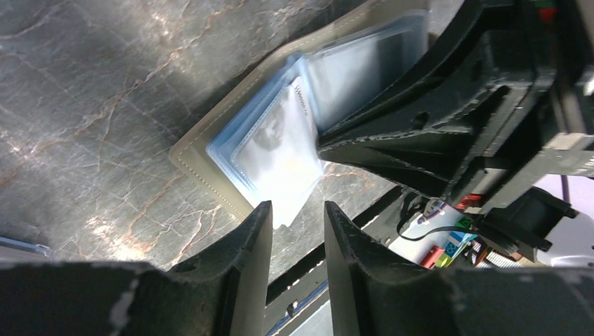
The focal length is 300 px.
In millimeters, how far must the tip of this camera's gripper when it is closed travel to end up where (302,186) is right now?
50

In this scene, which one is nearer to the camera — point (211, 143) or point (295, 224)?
point (211, 143)

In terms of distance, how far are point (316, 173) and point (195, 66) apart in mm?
107

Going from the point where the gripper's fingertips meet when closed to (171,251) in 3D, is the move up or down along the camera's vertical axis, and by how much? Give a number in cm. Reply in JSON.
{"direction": "down", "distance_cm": 3.0}

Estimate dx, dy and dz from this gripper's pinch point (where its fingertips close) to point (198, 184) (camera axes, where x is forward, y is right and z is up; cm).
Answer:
(1.3, -5.3, 1.0)

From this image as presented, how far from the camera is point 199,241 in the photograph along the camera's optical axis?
18.8cm

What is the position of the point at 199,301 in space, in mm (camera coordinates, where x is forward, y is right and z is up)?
(46, -16, -20)

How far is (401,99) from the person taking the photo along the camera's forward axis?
152 mm

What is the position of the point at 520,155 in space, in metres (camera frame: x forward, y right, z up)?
(0.124, 0.091, 0.006)

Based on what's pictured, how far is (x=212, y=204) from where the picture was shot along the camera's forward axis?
0.583 ft

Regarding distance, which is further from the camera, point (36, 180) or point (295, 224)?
point (295, 224)

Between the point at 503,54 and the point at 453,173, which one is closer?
the point at 503,54

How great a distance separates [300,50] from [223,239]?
0.11m

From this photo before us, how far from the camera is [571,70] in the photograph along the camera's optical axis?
9.6 centimetres

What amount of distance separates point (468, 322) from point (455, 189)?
0.15 meters

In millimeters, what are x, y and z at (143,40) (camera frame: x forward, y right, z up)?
(109, -57, 47)

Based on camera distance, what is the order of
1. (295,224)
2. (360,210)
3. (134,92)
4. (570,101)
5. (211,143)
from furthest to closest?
(360,210) > (295,224) > (211,143) > (134,92) > (570,101)

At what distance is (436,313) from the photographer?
3.4 centimetres

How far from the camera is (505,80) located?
0.10 m

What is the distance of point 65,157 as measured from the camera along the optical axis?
113mm

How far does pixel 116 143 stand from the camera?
0.404 ft

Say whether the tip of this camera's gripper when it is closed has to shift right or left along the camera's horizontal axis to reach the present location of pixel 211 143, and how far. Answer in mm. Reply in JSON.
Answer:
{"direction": "left", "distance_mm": 40}

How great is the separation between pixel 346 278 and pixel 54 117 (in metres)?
0.11

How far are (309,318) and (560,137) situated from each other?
38.8 cm

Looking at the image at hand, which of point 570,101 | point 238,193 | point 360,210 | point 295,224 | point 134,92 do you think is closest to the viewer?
point 570,101

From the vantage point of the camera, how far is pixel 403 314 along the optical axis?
0.142ft

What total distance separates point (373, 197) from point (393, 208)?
0.230 feet
